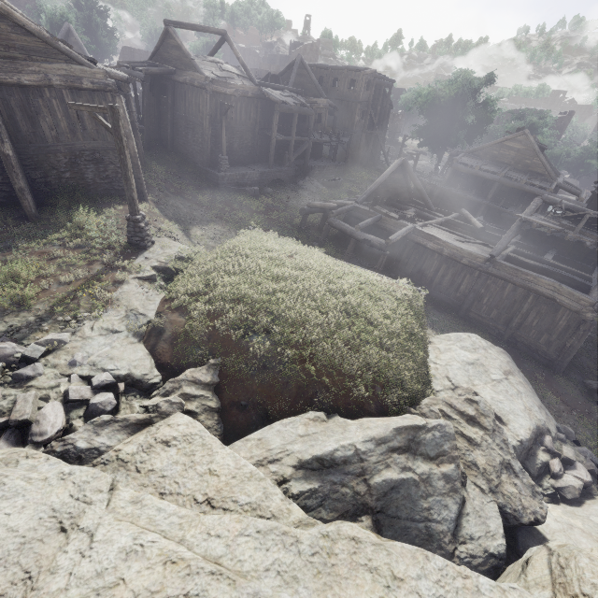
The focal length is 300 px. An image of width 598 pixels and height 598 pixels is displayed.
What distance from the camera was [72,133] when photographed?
44.9ft

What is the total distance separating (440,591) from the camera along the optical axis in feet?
13.5

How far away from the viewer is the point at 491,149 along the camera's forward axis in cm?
2988

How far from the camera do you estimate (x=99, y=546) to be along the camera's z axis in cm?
425

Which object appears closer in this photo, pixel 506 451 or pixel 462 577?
pixel 462 577

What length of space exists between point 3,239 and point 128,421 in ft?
32.2

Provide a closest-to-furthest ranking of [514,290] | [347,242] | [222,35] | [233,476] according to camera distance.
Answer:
1. [233,476]
2. [514,290]
3. [347,242]
4. [222,35]

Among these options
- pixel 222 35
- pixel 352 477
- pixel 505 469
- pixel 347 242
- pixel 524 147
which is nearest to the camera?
pixel 352 477

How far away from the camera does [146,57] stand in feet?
168

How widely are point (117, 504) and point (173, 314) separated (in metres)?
5.20

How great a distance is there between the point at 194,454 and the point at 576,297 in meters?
17.0

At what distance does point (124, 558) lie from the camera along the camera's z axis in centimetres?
414

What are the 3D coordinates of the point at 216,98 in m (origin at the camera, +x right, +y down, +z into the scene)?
(-6.24, -15.13, 22.58)

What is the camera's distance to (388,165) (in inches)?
1777

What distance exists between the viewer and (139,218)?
11359mm

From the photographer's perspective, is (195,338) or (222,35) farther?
(222,35)

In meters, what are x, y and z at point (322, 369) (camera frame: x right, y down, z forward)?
(0.66, 1.95, 8.27)

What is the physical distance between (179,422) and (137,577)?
2888 mm

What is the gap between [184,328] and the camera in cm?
870

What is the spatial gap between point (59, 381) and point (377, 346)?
323 inches

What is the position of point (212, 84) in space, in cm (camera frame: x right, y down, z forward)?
(-633, -1570, 2189)

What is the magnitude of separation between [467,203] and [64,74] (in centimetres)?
3410

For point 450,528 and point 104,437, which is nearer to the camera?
point 104,437
